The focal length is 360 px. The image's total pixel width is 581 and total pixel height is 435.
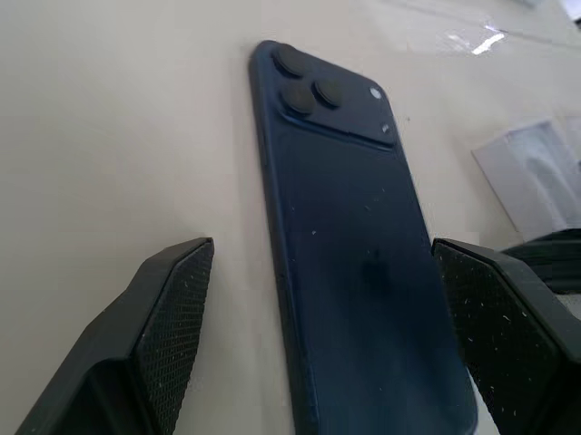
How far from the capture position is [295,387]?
0.323ft

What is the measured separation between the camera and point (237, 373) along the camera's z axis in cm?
9.7

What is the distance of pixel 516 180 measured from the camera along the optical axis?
21.1 cm

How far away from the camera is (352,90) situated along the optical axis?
0.542 feet

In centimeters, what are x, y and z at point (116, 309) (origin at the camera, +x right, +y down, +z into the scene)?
(-3.1, 1.7, 6.4)

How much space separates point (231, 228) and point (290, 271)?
2.4 centimetres

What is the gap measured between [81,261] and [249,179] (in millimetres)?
59

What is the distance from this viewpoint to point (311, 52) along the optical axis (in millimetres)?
179

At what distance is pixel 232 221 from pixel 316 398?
57mm

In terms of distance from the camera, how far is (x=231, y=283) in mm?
106

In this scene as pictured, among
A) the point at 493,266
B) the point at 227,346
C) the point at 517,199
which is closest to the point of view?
the point at 493,266

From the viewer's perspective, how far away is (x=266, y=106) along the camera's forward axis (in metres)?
0.13

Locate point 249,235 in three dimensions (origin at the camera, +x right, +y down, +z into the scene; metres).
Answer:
(-0.013, 0.006, 0.117)

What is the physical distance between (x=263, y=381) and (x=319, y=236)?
0.05 metres

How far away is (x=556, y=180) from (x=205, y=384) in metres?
0.26

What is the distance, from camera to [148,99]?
0.12m

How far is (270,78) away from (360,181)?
5.3cm

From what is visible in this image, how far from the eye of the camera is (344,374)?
10.2cm

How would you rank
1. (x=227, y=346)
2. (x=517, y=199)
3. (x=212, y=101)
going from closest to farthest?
(x=227, y=346)
(x=212, y=101)
(x=517, y=199)

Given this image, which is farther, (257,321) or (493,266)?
(257,321)

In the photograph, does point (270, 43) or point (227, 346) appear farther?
point (270, 43)

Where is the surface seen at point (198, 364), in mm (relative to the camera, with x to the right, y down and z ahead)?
(-23, 38, 92)
